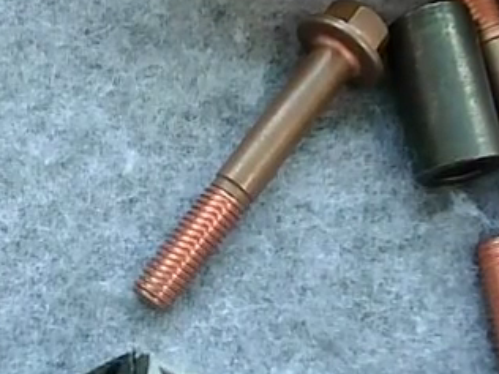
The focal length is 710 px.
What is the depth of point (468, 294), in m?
0.145
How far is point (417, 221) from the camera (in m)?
0.148
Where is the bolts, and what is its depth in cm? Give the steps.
Pixel: (256, 163)
Endpoints: (150, 260), (374, 11)
Size in the image = sqrt((374 - 150)^2 + (260 - 11)^2) = 335 px
True size ≈ 6.7 cm
Depth = focal length * true size / size in the image = 710 * 6.7 / 335 = 14.2 cm
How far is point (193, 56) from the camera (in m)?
0.156
